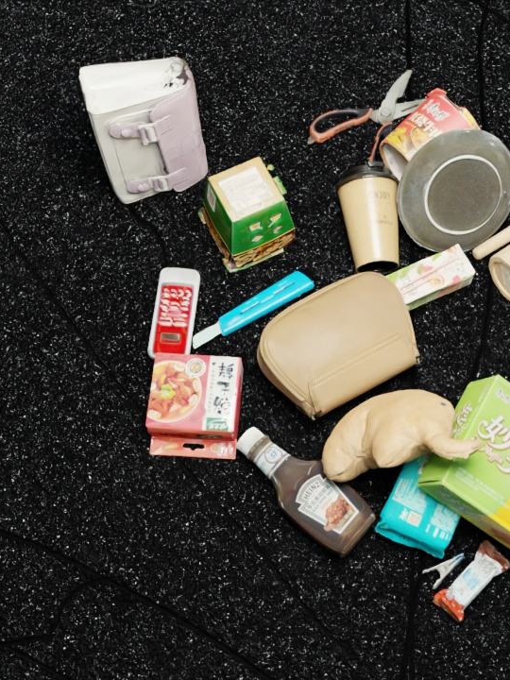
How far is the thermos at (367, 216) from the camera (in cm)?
121.5
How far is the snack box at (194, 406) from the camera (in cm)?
112.0
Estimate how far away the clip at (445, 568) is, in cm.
106.8
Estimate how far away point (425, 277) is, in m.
1.18
